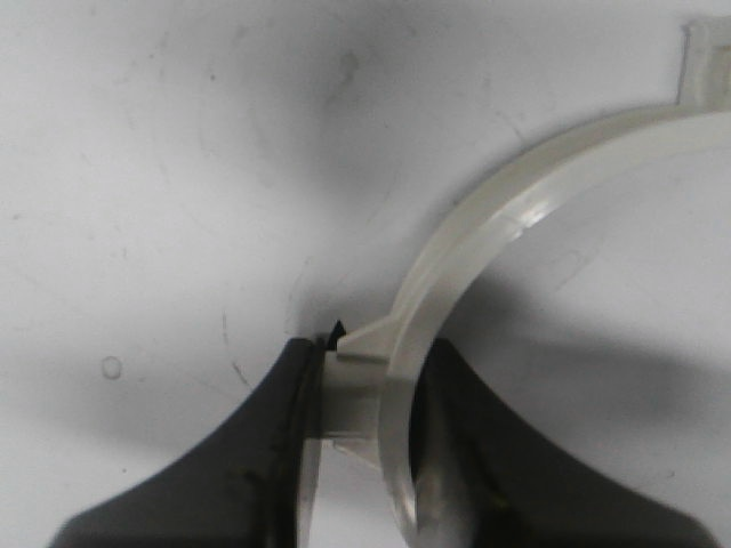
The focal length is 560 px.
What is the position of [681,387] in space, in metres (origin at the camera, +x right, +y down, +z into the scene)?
(0.073, 0.032, 0.130)

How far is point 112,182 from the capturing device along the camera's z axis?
0.118 m

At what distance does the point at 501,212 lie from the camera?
0.103 meters

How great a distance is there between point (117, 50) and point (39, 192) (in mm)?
34

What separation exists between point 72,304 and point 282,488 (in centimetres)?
8.0

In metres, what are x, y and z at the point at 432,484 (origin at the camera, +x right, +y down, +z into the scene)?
(0.011, 0.041, 0.097)

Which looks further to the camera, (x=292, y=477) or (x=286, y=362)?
(x=286, y=362)

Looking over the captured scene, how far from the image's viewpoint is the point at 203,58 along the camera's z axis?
0.111 m

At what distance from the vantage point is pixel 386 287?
0.124 m

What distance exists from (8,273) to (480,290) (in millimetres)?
103

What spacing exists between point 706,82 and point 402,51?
5.9 centimetres

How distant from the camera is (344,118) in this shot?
11.4cm

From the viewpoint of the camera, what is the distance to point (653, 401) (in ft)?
0.430

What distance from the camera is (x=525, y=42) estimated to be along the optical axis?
0.111 m

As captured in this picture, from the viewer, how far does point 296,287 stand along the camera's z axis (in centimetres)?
12.4

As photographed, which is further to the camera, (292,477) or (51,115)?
(51,115)

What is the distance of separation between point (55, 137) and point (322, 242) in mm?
58

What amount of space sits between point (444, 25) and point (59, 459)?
13.2 cm

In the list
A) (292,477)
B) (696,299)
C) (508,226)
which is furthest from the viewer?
(696,299)

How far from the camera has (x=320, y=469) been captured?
0.445 feet

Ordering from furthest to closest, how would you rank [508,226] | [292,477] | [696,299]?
1. [696,299]
2. [508,226]
3. [292,477]

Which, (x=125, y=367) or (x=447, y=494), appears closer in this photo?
(x=447, y=494)

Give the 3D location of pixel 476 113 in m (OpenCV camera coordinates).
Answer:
(0.022, -0.027, 0.114)
